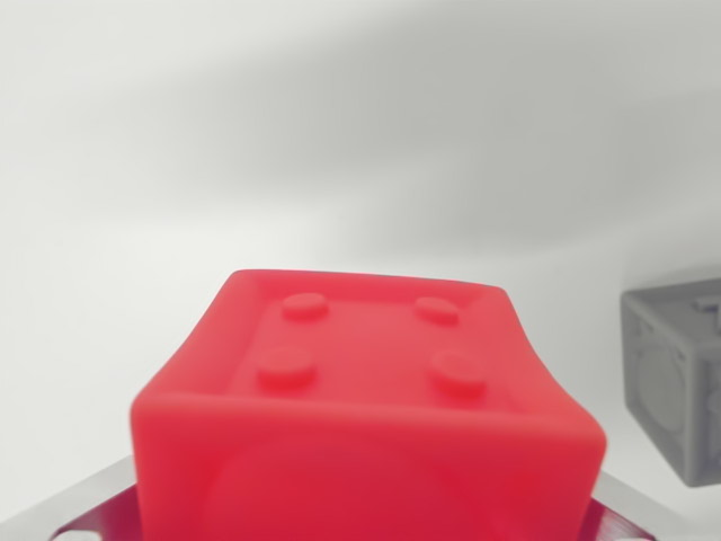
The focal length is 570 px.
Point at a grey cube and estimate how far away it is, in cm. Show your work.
Position in the image: (671, 324)
Opposite edges: (670, 286), (670, 464)
Span in pixels = 464 - 286 = 178 px
True span: about 6.8 cm
Depth = focal length * true span / span in pixels = 570 * 6.8 / 178 = 21.8 cm
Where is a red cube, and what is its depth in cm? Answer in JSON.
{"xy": [329, 406], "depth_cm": 6.6}
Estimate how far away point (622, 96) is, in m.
0.211
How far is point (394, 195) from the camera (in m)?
0.223
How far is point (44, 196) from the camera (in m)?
0.225
